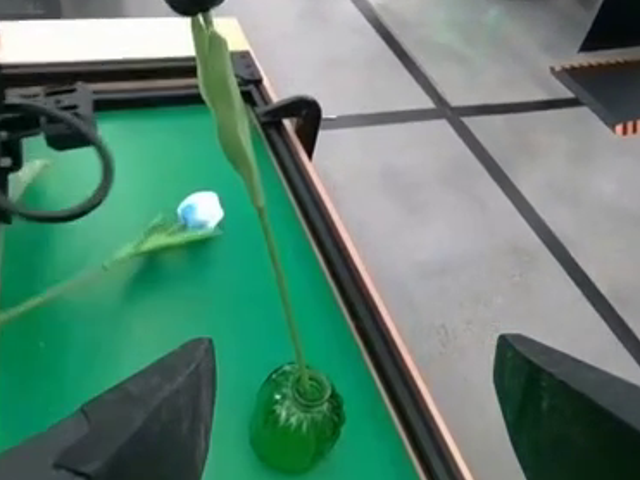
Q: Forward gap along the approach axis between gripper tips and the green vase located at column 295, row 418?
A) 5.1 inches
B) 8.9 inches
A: B) 8.9 inches
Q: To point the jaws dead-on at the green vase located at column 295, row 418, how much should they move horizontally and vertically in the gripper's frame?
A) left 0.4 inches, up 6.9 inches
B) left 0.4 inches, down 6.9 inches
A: B) left 0.4 inches, down 6.9 inches
